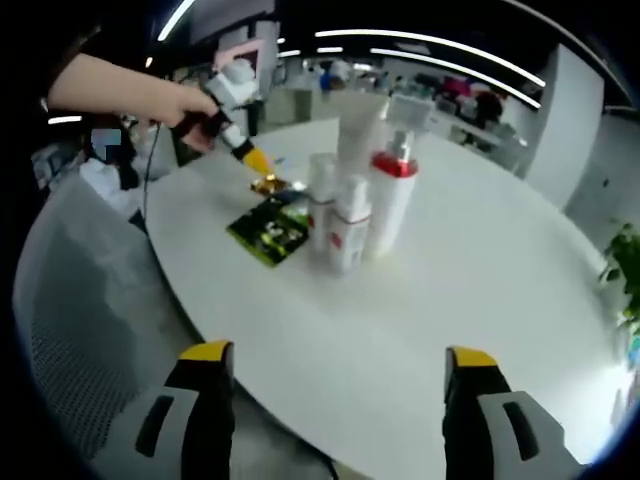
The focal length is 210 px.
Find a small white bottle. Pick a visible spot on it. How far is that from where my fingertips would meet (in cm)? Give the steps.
Where the fingertips would meet: pixel (350, 336), depth ~ 12.8 cm
Small white bottle: pixel (352, 209), depth ~ 17.9 cm
Forward = object depth - fingertip depth = 17.9 - 12.8 = 5.1 cm
Right of the fingertips ~ 0.6 cm
Down from the fingertips ~ -9.0 cm
Total distance = sqrt(forward**2 + right**2 + down**2) = sqrt(5.1**2 + 0.6**2 + (-9.0)**2) = 10.4 cm
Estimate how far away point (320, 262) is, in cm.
25.5
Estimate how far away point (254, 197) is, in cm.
34.4
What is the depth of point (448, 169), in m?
0.530
